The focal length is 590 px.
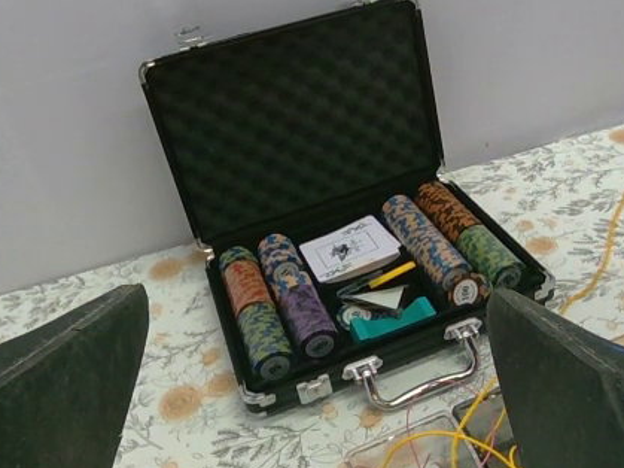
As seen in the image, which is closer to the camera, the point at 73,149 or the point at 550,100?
the point at 73,149

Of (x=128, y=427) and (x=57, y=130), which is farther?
(x=57, y=130)

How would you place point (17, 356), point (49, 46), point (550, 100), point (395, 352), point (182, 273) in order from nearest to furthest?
point (17, 356) < point (395, 352) < point (49, 46) < point (182, 273) < point (550, 100)

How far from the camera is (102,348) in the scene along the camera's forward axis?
0.12 meters

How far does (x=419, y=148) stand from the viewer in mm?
680

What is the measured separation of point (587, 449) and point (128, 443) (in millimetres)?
483

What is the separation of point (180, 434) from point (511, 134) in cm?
55.4

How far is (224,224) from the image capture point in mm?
648

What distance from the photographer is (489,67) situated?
0.71 m

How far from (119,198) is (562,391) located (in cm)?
64.7

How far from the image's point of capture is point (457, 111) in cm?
73.3

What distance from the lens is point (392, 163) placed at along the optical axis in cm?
67.8

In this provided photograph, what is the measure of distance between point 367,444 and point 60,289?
16.89 inches

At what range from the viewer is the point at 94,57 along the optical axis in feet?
1.96

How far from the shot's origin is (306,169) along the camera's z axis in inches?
25.72

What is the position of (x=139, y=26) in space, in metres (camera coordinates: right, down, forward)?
(-0.175, -0.211, 0.592)

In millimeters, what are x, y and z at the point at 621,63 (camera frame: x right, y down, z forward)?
(406, -224, 751)

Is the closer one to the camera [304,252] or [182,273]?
[304,252]

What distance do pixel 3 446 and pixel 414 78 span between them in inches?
24.35

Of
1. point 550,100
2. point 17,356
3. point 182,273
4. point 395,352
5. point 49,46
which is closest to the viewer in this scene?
point 17,356

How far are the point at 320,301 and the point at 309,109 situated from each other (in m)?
0.21

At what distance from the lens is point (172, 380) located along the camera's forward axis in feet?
1.82

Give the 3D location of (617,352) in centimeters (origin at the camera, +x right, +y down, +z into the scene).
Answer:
(5.2, 2.0, 9.8)
